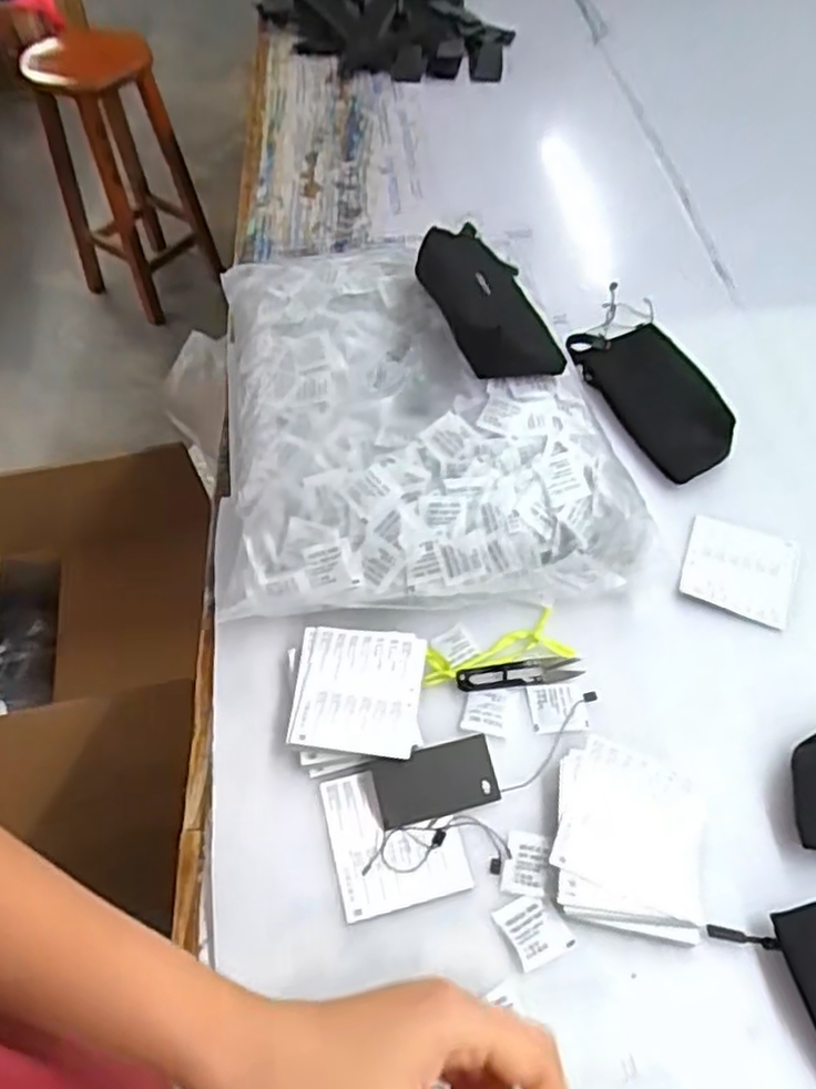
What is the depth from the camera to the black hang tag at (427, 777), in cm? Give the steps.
Opposite edges: (376, 797), (494, 767)
Real size across the view ≈ 9.1 cm
Apparent size = √((494 − 376)² + (797 − 767)²) = 122 px
Focal length ≈ 790 px
Depth = focal length × real size / apparent size = 790 × 9.1 / 122 = 58.9 cm
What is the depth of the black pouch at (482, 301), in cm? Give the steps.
Opposite edges: (437, 227), (528, 377)
Real size across the view ≈ 16.8 cm
Apparent size = √((528 − 437)² + (377 − 227)²) = 175 px
Depth = focal length × real size / apparent size = 790 × 16.8 / 175 = 75.8 cm
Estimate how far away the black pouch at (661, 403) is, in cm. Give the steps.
Opposite edges: (586, 333), (699, 475)
Real size across the view ≈ 18.5 cm
Apparent size = √((699 − 586)² + (475 − 333)²) = 181 px
Depth = focal length × real size / apparent size = 790 × 18.5 / 181 = 80.7 cm
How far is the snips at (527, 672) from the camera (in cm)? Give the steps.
Opposite edges: (455, 682), (582, 668)
Real size across the view ≈ 10.5 cm
Apparent size = √((582 − 455)² + (682 − 668)²) = 128 px
Depth = focal length × real size / apparent size = 790 × 10.5 / 128 = 64.8 cm
